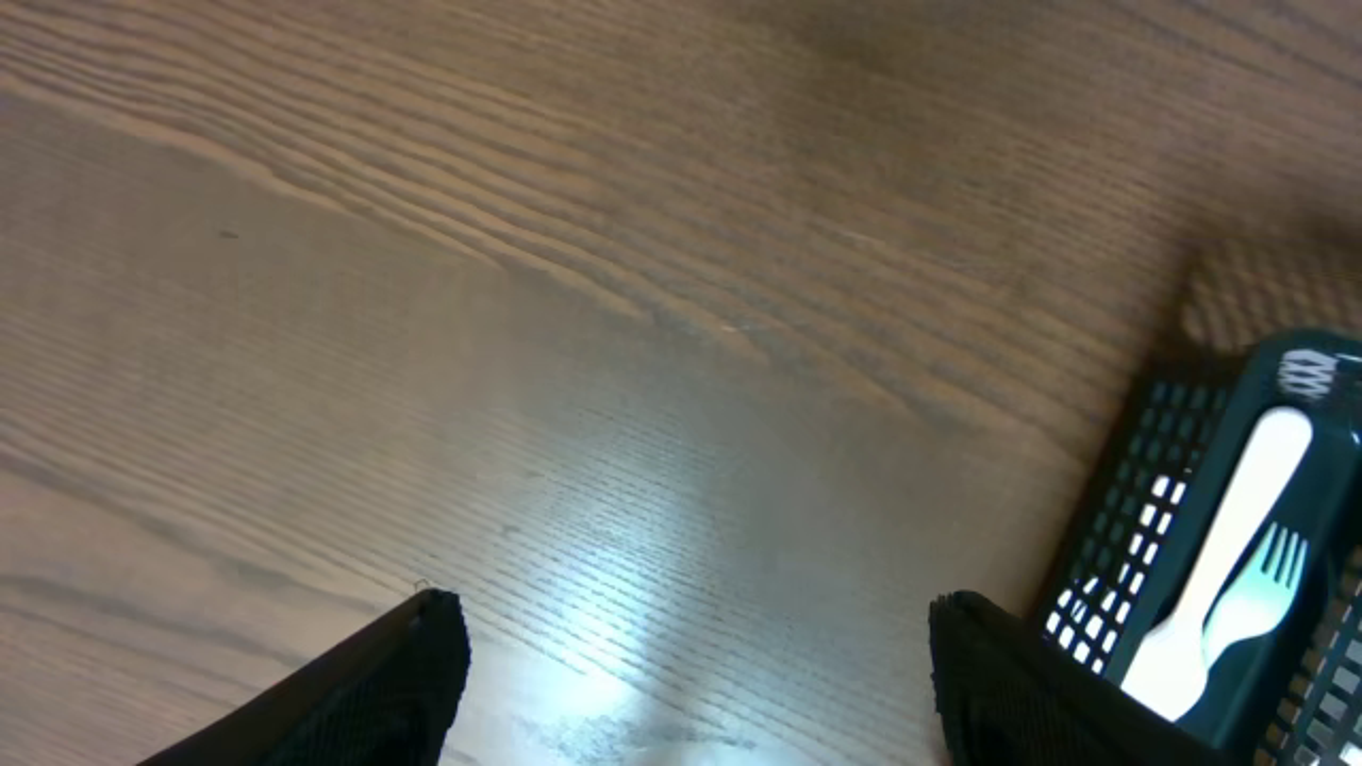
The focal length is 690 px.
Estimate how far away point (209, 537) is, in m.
0.362
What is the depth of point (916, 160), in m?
0.313
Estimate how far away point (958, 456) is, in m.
0.324
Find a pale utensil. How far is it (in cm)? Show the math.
Position in the image: (1256, 603)
Endpoints: (1210, 666), (1301, 537)
Size in pixels = √((1301 − 1210)² + (666 − 537)²) = 158 px
Actual size ≈ 7.1 cm
Depth = focal length × actual size / size in pixels = 690 × 7.1 / 158 = 31.0 cm
